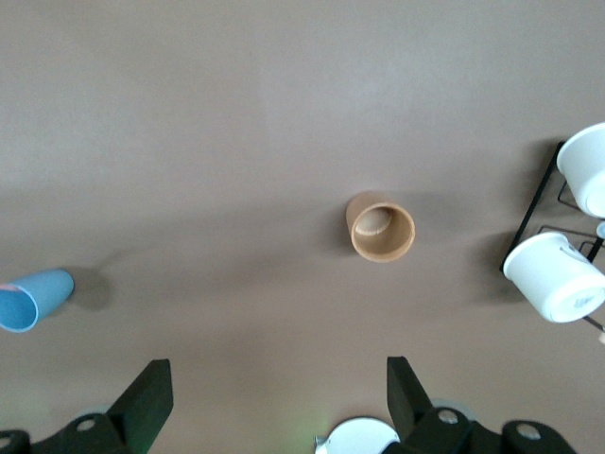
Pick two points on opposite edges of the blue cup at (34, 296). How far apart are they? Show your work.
True size ≈ 7.5 cm
Edge pixels: (27, 275), (42, 319)
Apparent size = sqrt((42 - 27)^2 + (319 - 275)^2) = 46 px
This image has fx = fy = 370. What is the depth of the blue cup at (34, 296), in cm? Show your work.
Distance = focal length * true size / apparent size = 370 * 7.5 / 46 = 60.3 cm
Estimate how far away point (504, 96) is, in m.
0.551
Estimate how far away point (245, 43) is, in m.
0.545
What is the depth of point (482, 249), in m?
0.608
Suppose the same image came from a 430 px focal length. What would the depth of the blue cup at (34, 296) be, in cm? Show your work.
Distance = focal length * true size / apparent size = 430 * 7.5 / 46 = 70.1 cm
